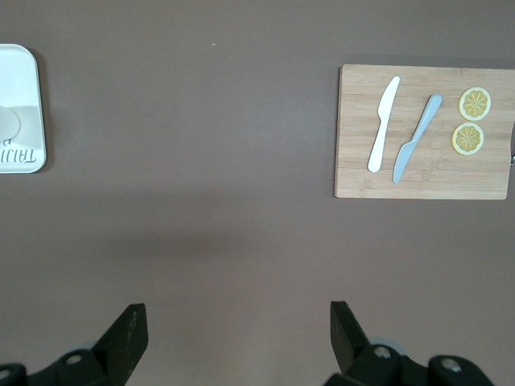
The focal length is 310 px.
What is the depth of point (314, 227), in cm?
59.6
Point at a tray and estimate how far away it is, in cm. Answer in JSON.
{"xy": [20, 72], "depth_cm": 54.2}
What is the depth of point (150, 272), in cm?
59.7
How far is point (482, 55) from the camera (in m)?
0.564
